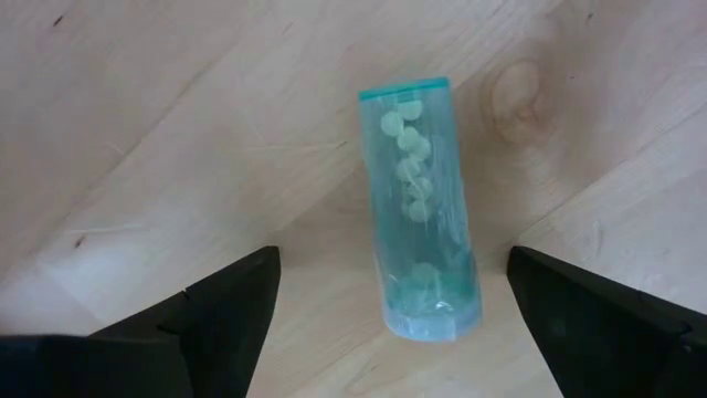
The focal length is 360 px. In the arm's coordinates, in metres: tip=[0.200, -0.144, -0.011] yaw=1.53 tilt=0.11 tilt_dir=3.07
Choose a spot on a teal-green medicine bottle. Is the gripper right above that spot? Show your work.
Teal-green medicine bottle: pixel (420, 210)
Where the gripper would land: (389, 264)
Gap right in the image ≈ 0.006 m
Gap up in the image ≈ 0.020 m
Image right, in the arm's axes = (cos(yaw), sin(yaw)) = (cos(1.53), sin(1.53)) = (0.041, 0.999)
Image up, in the arm's axes = (-sin(yaw), cos(yaw)) = (-0.999, 0.041)
Move = gap right * image right + gap up * image up = 0.006 * (0.041, 0.999) + 0.020 * (-0.999, 0.041) = (-0.020, 0.007) m
Goal = tip + move = (0.200, -0.144) + (-0.020, 0.007) = (0.180, -0.137) m
Length of the move = sqrt((-0.020)^2 + 0.007^2) = 0.021 m
Lined up (within 0.02 m)? 0.021 >= 0.02, so no
